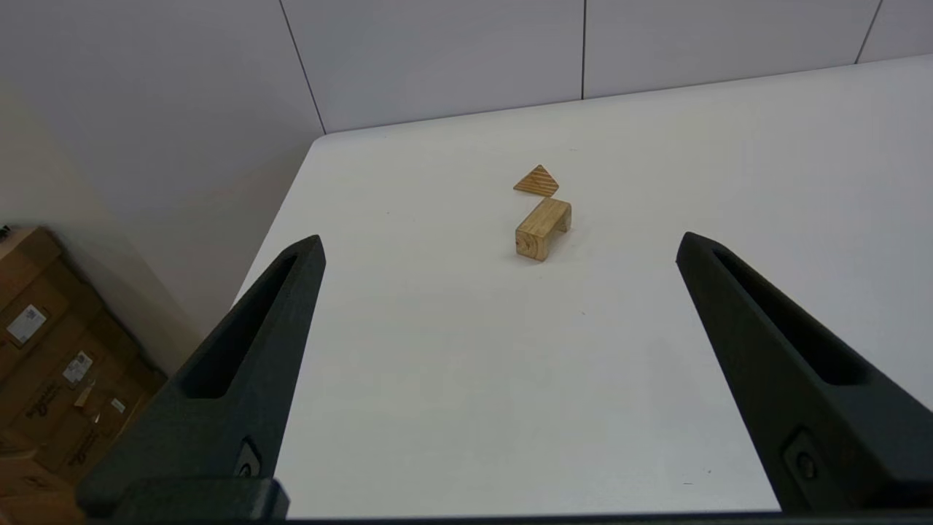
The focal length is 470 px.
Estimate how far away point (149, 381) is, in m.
1.169
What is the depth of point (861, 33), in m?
0.666
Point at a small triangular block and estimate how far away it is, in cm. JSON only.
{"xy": [536, 183], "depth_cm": 54.6}
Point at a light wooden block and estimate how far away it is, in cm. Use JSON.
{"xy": [545, 221], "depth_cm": 43.8}
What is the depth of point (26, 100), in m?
0.692
